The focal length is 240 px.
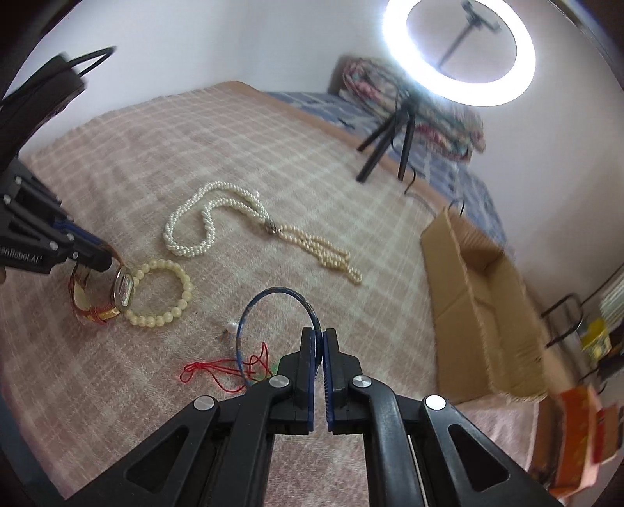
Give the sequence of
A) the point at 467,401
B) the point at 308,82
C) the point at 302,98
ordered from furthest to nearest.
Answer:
the point at 308,82, the point at 302,98, the point at 467,401

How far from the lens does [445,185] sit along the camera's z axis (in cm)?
67.4

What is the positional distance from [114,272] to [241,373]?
135 mm

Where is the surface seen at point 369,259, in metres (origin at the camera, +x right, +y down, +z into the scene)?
(0.062, -0.013, 0.266)

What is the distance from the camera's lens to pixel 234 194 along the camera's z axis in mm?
252

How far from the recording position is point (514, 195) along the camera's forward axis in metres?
1.147

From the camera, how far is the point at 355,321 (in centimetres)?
20.9

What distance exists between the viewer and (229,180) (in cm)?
26.2

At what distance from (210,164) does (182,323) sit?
21.2 cm

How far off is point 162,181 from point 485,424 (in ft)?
1.543

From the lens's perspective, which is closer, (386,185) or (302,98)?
(386,185)

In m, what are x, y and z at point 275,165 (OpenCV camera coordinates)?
(-0.054, -0.150, 0.314)

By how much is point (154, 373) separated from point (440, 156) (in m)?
1.245

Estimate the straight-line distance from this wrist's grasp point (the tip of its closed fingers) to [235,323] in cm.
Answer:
7.3

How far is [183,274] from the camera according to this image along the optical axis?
0.173 meters

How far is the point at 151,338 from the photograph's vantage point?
0.454ft

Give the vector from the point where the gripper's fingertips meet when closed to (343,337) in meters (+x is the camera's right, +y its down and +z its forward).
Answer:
(0.024, 0.019, 0.067)

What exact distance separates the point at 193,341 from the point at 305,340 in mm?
95

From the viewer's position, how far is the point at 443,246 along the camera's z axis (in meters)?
0.263

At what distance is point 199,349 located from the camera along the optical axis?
149 millimetres

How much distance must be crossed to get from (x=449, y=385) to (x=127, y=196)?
0.376 m

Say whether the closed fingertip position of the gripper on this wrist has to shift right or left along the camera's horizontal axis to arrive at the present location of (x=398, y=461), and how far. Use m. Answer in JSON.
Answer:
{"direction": "right", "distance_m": 0.019}

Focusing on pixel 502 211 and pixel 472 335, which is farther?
pixel 502 211

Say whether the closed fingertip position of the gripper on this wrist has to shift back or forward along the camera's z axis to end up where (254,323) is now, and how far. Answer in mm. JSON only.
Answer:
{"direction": "forward", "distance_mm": 47}

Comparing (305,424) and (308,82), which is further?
(308,82)

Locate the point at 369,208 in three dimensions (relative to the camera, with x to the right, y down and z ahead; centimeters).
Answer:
(8.1, -9.2, 33.4)

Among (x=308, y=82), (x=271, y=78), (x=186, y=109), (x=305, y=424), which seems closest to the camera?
(x=305, y=424)
